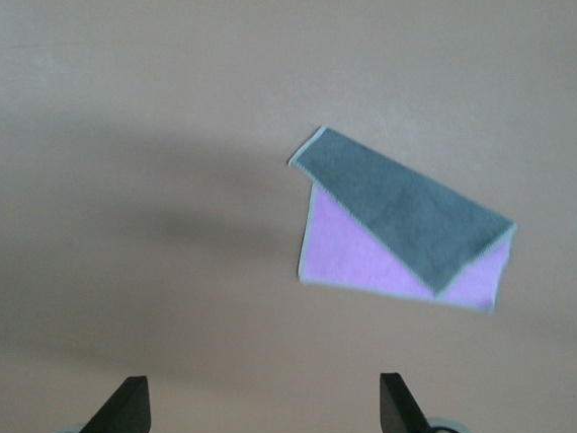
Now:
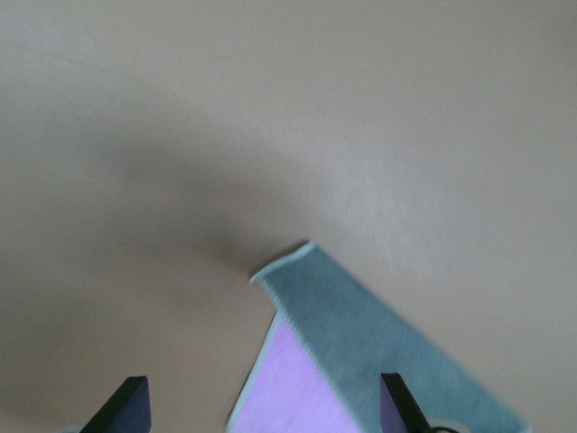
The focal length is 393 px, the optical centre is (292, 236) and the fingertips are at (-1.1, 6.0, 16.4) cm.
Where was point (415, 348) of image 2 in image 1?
[417, 184]
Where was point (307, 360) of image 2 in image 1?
[342, 213]
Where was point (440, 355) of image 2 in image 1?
[437, 184]
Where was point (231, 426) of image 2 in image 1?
[301, 274]
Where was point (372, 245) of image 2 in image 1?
[367, 117]
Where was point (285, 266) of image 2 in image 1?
[310, 147]
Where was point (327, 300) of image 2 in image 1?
[345, 164]
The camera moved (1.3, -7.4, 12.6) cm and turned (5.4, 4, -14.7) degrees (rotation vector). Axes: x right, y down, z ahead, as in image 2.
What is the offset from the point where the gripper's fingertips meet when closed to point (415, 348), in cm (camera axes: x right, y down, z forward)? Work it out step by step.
In image 1: (417, 184)
Lens distortion: small
Corrected for the turn = (417, 184) rotated by (-5.4, -4, 14.7) degrees = (391, 251)
Disparity in y = 251 - 348 = -97 px
Pixels from centre = 251 - 236 = 15 px
Depth = (focal length * move down - pixels from centre * move ahead) / disparity = (393 * (-7.4) - 15 * 12.6) / (-97) = (-2908.2 - 189) / (-97) = -3097.2 / (-97) = 31.9 cm
Right of the camera = (x - centre x) * depth / focal length = (415 - 292) * 31.9 / 393 = 10.0 cm
Down from the camera = (y - centre y) * depth / focal length = (348 - 236) * 31.9 / 393 = 9.1 cm
From the fingertips = (right, down, depth) - fingertips = (10.0, 9.1, 31.9) - (-1.1, 6.0, 16.4) = (11.1, 3.1, 15.5) cm
Would the fingertips close on that exact spot? no
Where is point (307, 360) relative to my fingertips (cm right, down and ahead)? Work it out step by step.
In image 1: (342, 213)
Lens distortion: small
Corrected for the turn = (342, 213) rotated by (-5.4, -4, 14.7) degrees = (314, 260)
Disparity in y = 260 - 360 = -100 px
Pixels from centre = 260 - 236 = 24 px
Depth = (focal length * move down - pixels from centre * move ahead) / disparity = (393 * (-7.4) - 24 * 12.6) / (-100) = (-2908.2 - 302.4) / (-100) = -3210.6 / (-100) = 32.1 cm
Right of the camera = (x - centre x) * depth / focal length = (307 - 292) * 32.1 / 393 = 1.2 cm
Down from the camera = (y - centre y) * depth / focal length = (360 - 236) * 32.1 / 393 = 10.1 cm
From the fingertips = (right, down, depth) - fingertips = (1.2, 10.1, 32.1) - (-1.1, 6.0, 16.4) = (2.3, 4.1, 15.7) cm
Would the fingertips close on that exact spot? no
